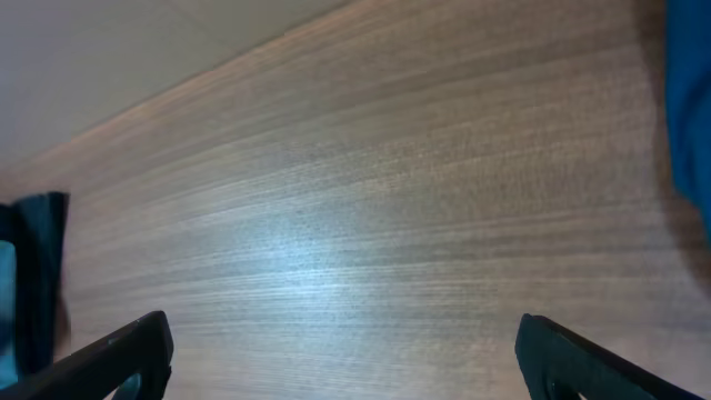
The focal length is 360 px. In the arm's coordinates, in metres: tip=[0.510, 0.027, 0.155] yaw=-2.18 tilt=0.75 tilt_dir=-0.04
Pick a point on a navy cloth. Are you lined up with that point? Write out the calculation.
Navy cloth: at (694, 115)
Going straight down, the gripper lands at: (463, 291)
Error right in the image: about 0.124 m
Error up in the image: about 0.095 m
Image right, in the arm's axes = (cos(yaw), sin(yaw)) = (cos(-2.18), sin(-2.18)) = (-0.572, -0.820)
Image up, in the arm's axes = (-sin(yaw), cos(yaw)) = (0.820, -0.572)
Move = error right * image right + error up * image up = 0.124 * (-0.572, -0.820) + 0.095 * (0.820, -0.572) = (0.007, -0.156) m
New position = tip + move = (0.510, 0.027) + (0.007, -0.156) = (0.517, -0.129) m
Distance to move = sqrt(0.007^2 + (-0.156)^2) = 0.156 m
Lined up (within 0.02 m)? 0.156 >= 0.02, so no
